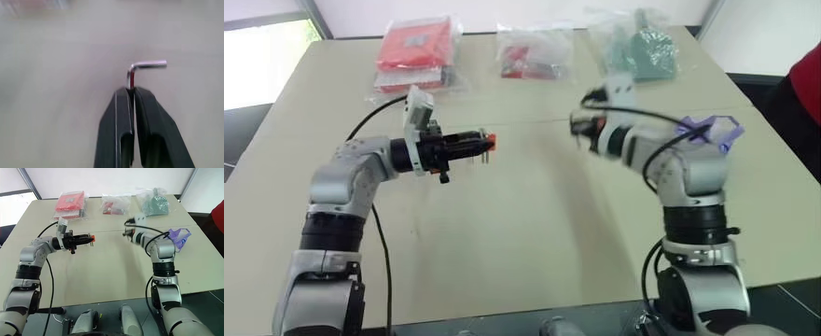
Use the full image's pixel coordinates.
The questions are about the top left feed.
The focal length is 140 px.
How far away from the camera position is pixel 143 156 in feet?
0.218

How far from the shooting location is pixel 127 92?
89 millimetres

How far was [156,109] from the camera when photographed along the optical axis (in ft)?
0.224

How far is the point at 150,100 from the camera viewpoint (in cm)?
7.3

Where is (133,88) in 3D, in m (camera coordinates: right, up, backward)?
(0.014, -0.003, -0.092)

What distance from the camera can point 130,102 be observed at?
7.3 centimetres

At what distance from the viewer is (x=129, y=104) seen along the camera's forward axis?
2.86 inches

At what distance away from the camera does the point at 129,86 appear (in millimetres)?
94

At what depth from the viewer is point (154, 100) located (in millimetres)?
74

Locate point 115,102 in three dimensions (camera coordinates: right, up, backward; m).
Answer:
(0.002, -0.009, -0.073)

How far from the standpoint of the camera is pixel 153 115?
0.065 meters
